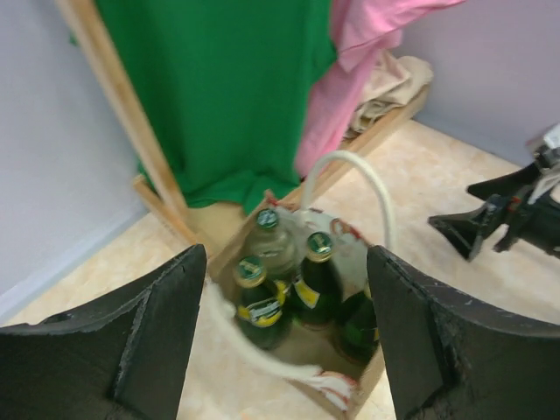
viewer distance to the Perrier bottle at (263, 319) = 0.36 meters
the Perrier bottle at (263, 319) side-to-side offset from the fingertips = left: 0.02 meters
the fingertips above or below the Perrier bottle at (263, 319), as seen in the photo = above
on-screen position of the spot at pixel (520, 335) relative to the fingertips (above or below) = below
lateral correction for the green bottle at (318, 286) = right
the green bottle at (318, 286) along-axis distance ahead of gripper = 0.10 meters
